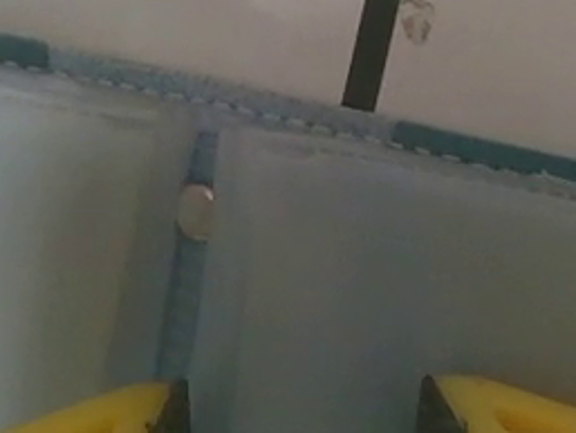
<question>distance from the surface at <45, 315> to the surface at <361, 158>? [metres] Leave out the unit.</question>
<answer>0.045</answer>
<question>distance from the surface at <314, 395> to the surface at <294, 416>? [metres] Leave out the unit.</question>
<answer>0.003</answer>
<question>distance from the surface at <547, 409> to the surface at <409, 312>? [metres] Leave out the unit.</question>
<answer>0.021</answer>
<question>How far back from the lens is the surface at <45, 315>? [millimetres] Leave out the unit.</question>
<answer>112</answer>
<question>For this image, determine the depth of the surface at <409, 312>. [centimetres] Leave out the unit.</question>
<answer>9.9</answer>
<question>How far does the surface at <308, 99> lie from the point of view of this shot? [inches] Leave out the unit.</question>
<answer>3.9</answer>
